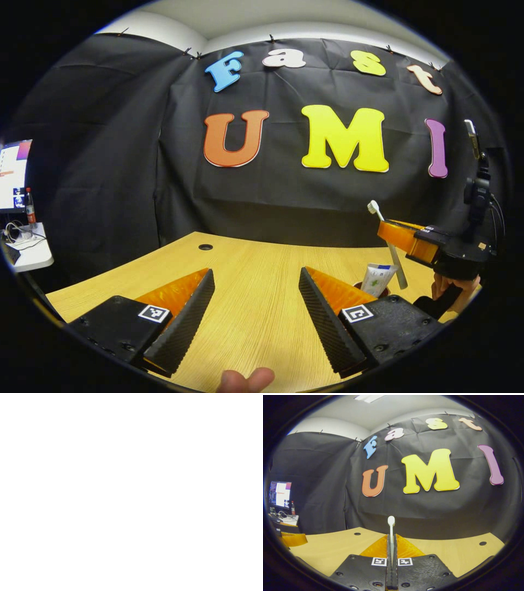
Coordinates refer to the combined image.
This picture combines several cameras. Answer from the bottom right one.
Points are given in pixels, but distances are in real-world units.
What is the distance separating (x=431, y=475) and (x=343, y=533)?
80.8 centimetres

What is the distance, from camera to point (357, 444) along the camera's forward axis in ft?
3.706

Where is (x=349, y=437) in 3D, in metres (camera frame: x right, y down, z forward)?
(-0.718, -1.034, 1.000)

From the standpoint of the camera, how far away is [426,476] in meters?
0.480

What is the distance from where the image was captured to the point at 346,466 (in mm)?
1019

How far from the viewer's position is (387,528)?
59.7 centimetres

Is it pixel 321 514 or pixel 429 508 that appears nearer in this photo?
pixel 429 508

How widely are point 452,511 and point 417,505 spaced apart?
0.211m

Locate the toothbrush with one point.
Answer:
(391, 521)

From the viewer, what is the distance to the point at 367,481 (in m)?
0.789

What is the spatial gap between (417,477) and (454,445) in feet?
1.242

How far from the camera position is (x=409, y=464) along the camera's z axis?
0.558 meters

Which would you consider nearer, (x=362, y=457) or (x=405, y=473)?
(x=405, y=473)

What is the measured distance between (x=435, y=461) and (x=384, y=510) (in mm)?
508

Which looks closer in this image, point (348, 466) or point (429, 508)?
point (429, 508)

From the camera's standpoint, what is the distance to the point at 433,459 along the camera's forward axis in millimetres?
467

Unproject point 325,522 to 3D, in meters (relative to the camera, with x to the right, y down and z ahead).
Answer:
(-0.793, 0.385, 0.733)

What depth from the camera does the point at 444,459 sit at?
42.4cm
